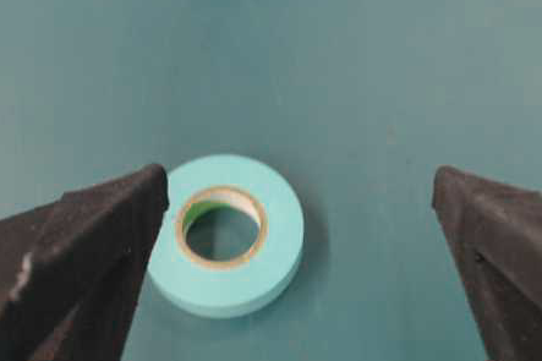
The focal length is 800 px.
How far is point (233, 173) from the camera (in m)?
0.266
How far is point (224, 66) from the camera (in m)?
0.301
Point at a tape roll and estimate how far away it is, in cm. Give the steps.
Position in the image: (233, 288)
Opposite edges: (211, 317), (248, 158)
Span in pixels = sqrt((248 - 211)^2 + (317 - 158)^2) = 163 px
True span ≈ 5.4 cm
Distance from the camera = focal length * true span / span in pixels = 800 * 5.4 / 163 = 26.5 cm
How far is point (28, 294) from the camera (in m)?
0.090
